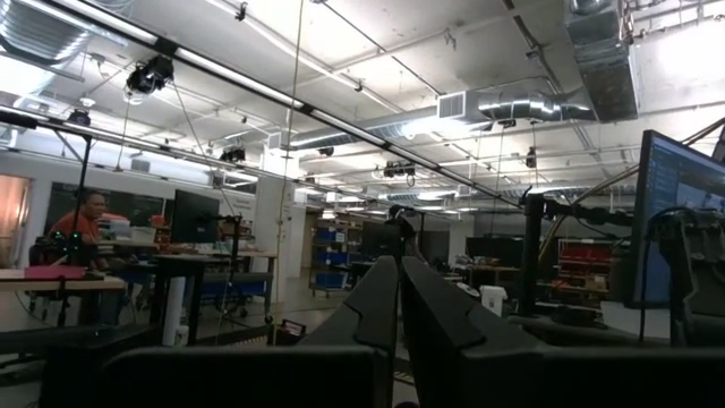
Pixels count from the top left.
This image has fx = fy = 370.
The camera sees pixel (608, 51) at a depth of 255.6 cm.
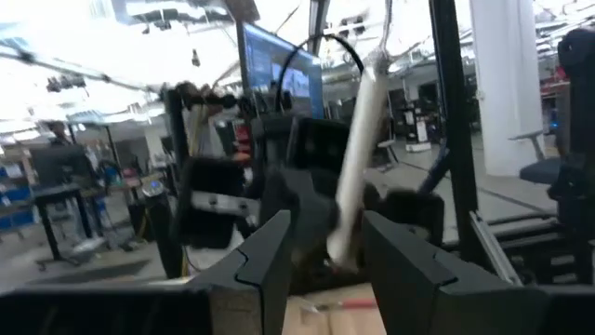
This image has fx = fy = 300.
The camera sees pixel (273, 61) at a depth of 91.3 cm.
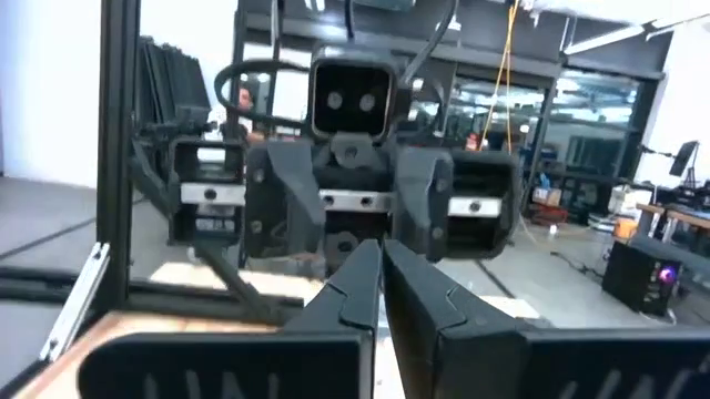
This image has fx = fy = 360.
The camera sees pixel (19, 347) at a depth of 43.9 cm.
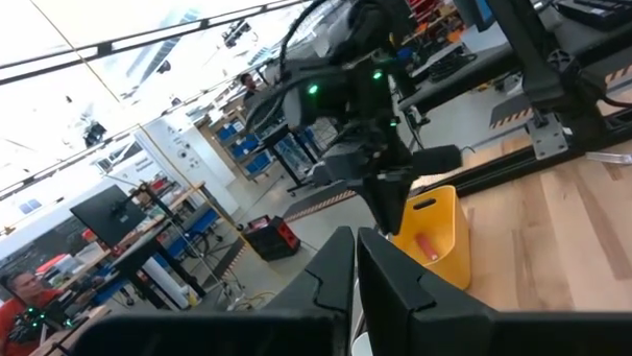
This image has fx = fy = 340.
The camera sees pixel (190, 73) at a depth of 496.7 cm.
